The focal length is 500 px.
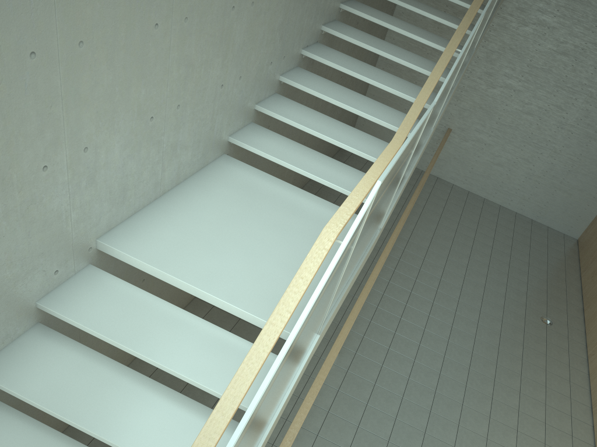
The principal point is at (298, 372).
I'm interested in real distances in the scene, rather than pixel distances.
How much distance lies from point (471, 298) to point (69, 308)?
18.1 feet

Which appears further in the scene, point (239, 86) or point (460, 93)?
point (460, 93)

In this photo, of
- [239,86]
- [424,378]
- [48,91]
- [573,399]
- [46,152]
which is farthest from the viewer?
[573,399]

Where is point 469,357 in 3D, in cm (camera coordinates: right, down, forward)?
(207, -17, 600)

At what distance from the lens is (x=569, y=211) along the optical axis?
29.6ft

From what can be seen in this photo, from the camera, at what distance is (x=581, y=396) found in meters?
6.09

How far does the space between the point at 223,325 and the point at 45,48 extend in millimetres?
3237

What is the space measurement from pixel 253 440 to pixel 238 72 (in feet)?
10.5

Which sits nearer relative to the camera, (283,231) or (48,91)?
(48,91)

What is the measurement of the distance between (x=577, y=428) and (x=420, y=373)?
1.93m

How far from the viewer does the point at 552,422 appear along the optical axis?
5.62 metres

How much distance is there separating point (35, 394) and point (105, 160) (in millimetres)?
1405

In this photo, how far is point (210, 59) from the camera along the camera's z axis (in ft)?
11.4

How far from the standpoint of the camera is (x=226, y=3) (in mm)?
3328

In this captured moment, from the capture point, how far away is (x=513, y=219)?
910cm

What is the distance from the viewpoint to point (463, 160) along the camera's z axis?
9142 millimetres

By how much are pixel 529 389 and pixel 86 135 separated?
5.29m

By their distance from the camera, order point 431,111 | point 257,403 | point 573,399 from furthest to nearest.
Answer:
point 573,399, point 431,111, point 257,403

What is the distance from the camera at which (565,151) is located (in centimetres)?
846

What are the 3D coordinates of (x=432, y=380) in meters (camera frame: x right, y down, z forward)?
(1.50, 0.10, 5.55)

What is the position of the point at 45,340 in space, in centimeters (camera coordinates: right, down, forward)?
(-149, -18, 292)

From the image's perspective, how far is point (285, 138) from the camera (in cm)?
462

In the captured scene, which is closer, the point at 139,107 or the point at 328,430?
the point at 139,107
